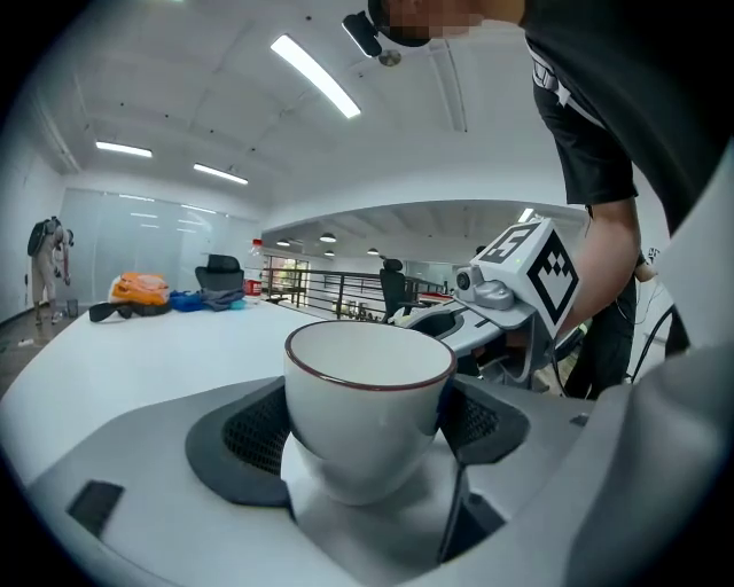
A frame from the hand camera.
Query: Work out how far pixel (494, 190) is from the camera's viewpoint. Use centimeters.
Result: Pixel (494, 190) appears at a camera distance of 189.4 cm.
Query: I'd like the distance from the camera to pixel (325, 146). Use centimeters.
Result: From where the picture was taken, pixel (325, 146) is about 294.0 cm away.
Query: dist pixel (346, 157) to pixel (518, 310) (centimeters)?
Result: A string stretched from pixel (346, 157) to pixel (518, 310) would measure 403.2 cm.
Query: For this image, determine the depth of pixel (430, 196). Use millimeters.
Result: Looking through the camera, pixel (430, 196) is about 2333 mm away.
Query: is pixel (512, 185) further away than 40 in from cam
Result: Yes
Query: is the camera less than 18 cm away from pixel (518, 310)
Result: Yes
